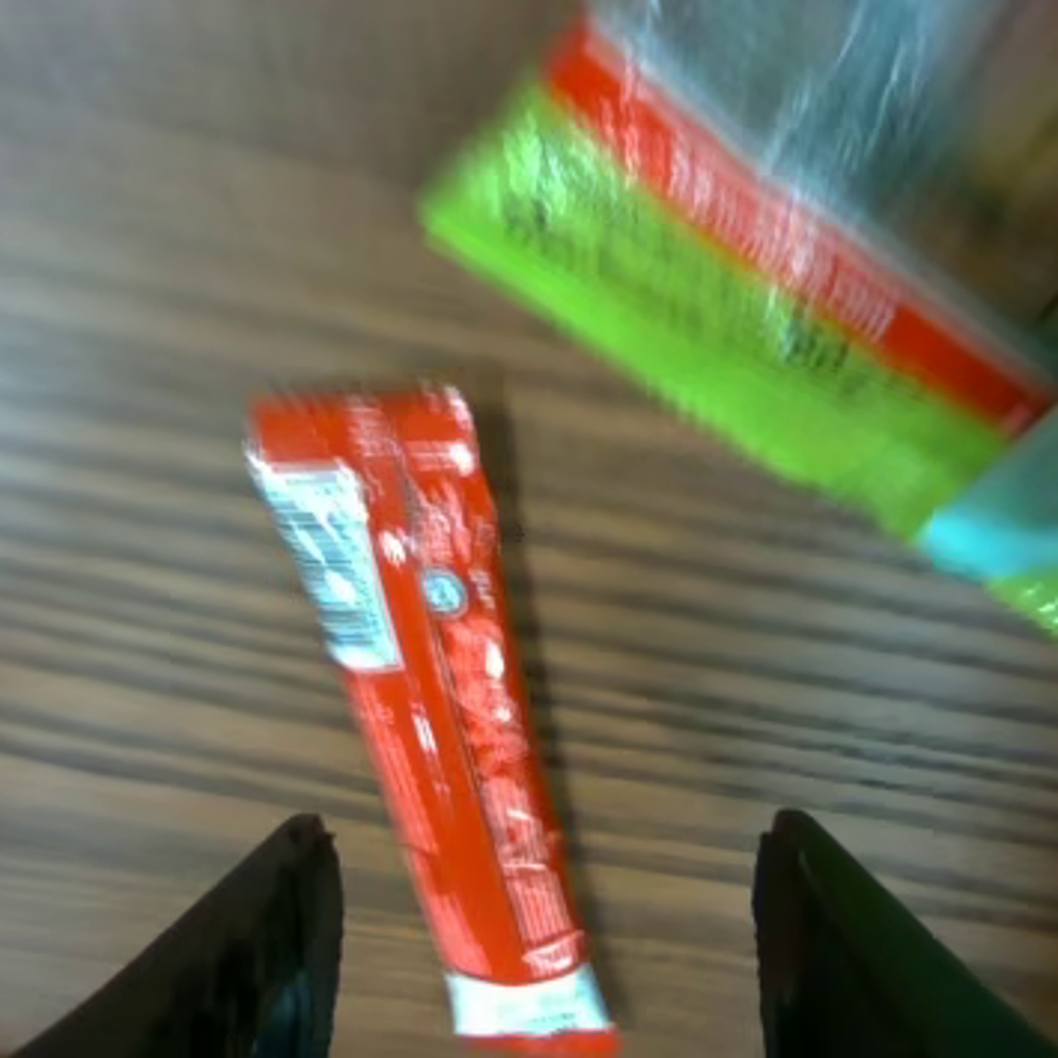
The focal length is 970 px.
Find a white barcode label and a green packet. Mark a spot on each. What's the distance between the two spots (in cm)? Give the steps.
White barcode label: at (317, 502), depth: about 14.4 cm
Green packet: at (594, 207), depth: about 12.4 cm
Difference in the image plane: about 5.5 cm
Depth difference = 14.4 - 12.4 = 2.0 cm
Straight-line distance = sqrt(difference in the image plane^2 + depth difference^2) = sqrt(5.5^2 + 2.0^2) = 5.9 cm
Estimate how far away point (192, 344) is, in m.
0.138
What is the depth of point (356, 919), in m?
0.201
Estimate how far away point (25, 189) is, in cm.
12.8
